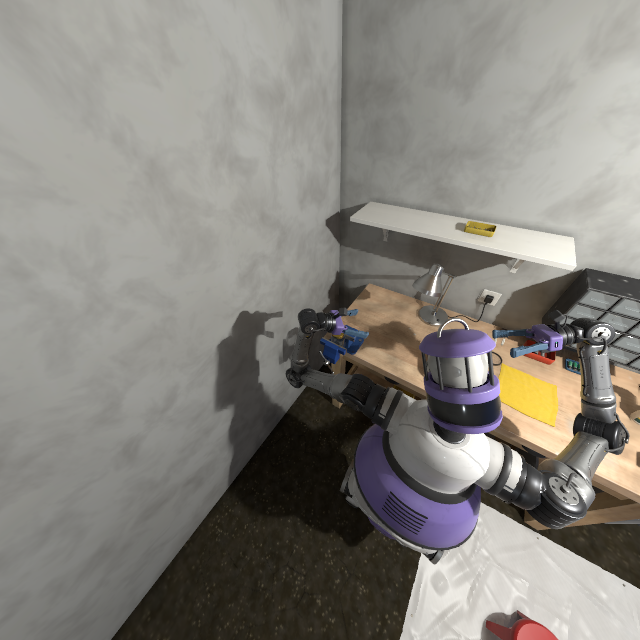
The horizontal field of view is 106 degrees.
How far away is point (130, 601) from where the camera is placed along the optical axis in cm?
121.7

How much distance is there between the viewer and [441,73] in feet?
2.936

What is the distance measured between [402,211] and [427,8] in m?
0.658

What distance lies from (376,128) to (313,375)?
1169 mm

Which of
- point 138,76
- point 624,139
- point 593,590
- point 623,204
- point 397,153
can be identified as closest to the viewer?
point 138,76

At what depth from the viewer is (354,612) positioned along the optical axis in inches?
48.23

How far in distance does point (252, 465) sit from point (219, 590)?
60.1 cm

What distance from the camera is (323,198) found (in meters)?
1.299

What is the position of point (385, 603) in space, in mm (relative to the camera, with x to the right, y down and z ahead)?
(341, 1478, 1241)

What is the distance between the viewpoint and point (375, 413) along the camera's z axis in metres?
0.713

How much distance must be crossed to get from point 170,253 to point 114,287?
17.8 cm

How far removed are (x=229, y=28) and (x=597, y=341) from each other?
4.345 ft

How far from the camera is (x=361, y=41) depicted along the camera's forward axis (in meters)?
0.964

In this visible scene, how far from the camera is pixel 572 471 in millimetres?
596

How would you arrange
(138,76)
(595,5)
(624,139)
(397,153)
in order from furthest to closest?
1. (397,153)
2. (624,139)
3. (595,5)
4. (138,76)

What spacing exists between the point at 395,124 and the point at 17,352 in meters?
1.498

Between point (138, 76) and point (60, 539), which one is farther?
point (60, 539)

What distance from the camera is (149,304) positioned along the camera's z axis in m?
0.749

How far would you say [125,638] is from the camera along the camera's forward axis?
47.32 inches

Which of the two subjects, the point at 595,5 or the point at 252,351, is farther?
the point at 252,351

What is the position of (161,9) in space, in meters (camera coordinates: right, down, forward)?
(-0.355, -0.696, 0.533)

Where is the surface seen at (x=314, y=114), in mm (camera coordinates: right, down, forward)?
(-24, -882, 1021)

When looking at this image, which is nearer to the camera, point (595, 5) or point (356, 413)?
point (595, 5)
